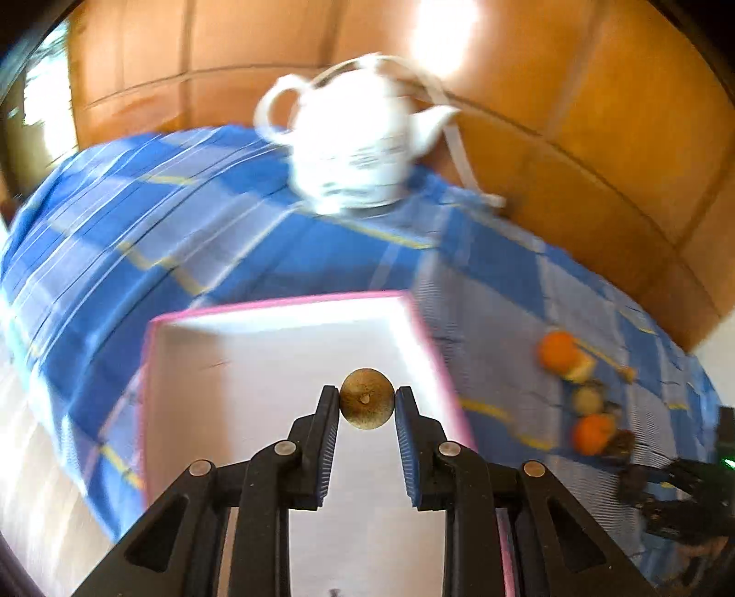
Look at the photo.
Q1. please estimate depth for the white teapot-shaped kettle located at (354, 143)
A1. 25.1cm

Q2. What distance separates the surface at (308, 334) from the camera?
A2. 20.8cm

Q3. Checking: how far is the small round brown fruit located at (366, 398) from my camera right now?
A3. 11.1cm

Q4. Depth ordering question: the surface at (364, 153) in front of the surface at (448, 354) relative to the camera? Reply YES or NO.
A4. NO

Q5. Is the surface at (312, 462) more distant from the camera than 10cm? Reply YES or NO.
A5. NO

Q6. how far away is the small round brown fruit located at (366, 398) from the white teapot-shaped kettle located at (354, 143)
A6. 25.7cm

Q7. How far into the scene is the surface at (230, 121), counting from the camera?
A7. 46.0cm

